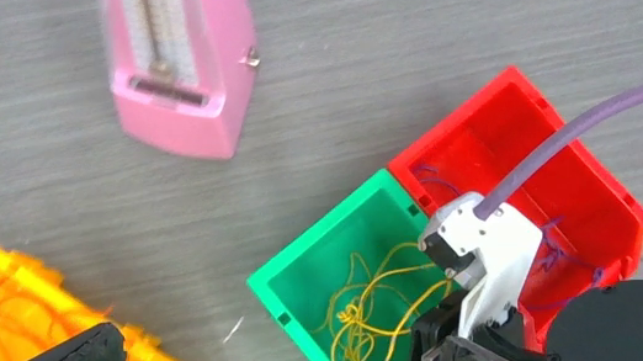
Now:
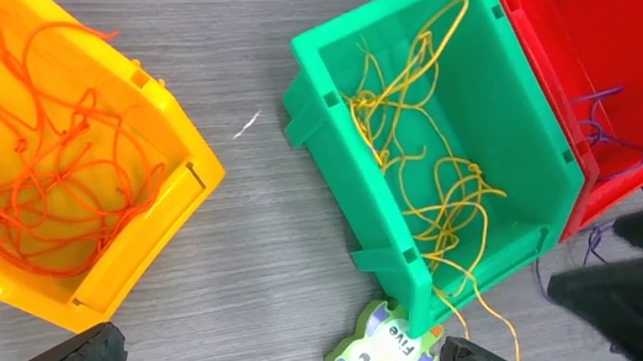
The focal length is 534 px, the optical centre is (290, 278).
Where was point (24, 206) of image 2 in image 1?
out of view
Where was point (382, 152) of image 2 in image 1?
[351, 336]
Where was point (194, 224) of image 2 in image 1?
out of view
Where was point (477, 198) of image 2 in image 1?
hidden
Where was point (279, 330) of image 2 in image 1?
out of view
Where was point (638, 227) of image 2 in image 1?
out of view
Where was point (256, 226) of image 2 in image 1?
out of view
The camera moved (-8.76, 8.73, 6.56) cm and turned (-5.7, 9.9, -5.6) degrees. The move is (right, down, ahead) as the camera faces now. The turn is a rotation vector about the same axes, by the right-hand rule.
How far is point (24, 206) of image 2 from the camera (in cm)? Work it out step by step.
Match in image 1: out of view, so can't triangulate
Estimated depth ≈ 30.2 cm
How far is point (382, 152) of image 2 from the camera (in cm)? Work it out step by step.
Match in image 1: (351, 336)
Lens distortion: small
With the camera's turn undone = (351, 336) rotated by (5.7, -9.9, 5.6) degrees = (255, 284)
Parallax in y = 284 - 152 = 132 px
Pixels from centre = 284 - 278 = 6 px
Depth = (focal length × move down - pixels from centre × move ahead) / parallax = (534 × 8.73 - 6 × 6.56) / 132 = (4661.82 - 39.36) / 132 = 4622.46 / 132 = 35.0 cm
